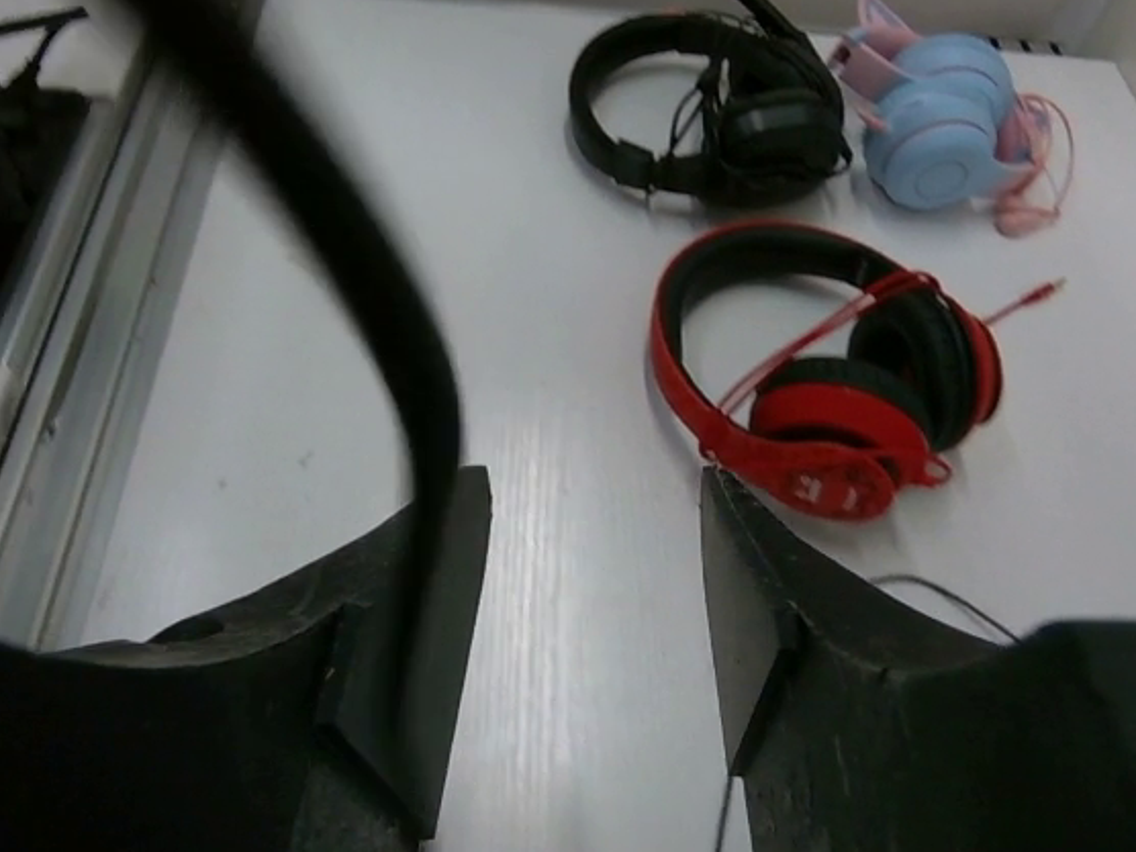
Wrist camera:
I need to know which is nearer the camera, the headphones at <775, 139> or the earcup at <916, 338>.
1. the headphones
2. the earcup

2

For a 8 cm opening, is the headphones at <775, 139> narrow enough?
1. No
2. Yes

1

